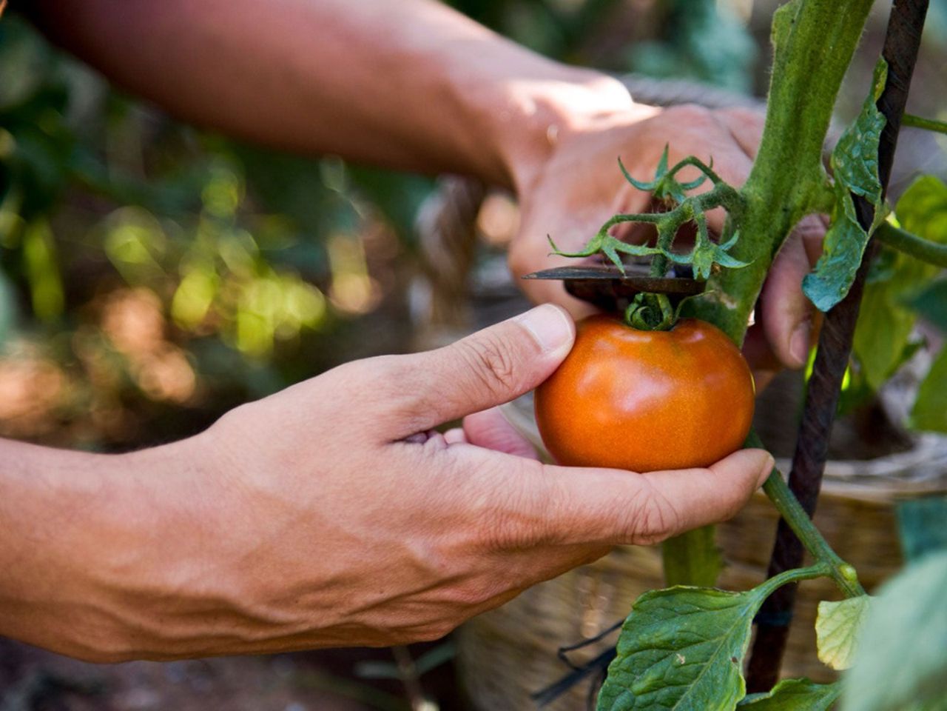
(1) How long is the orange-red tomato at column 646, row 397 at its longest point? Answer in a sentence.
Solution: The span of the orange-red tomato at column 646, row 397 along its longest direction is 7.2 centimeters.
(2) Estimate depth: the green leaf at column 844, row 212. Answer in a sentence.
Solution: Measured from the camera, the green leaf at column 844, row 212 is 48.2 centimeters away.
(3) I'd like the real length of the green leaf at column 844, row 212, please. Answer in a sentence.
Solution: At its longest, the green leaf at column 844, row 212 measures roughly 8.2 centimeters.
